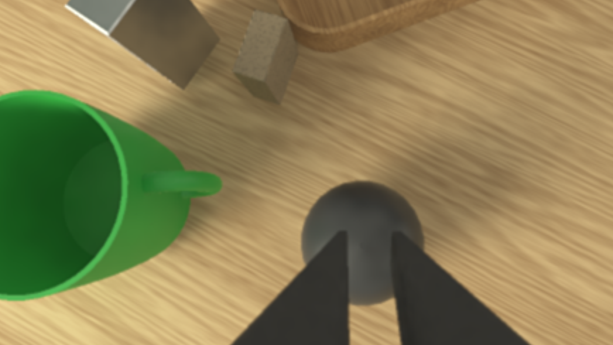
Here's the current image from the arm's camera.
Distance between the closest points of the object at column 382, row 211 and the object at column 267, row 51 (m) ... 0.064
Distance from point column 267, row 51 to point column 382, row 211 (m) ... 0.102
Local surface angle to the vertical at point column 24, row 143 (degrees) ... 2
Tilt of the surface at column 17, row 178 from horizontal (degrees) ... 87
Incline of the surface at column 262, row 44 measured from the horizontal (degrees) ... 0
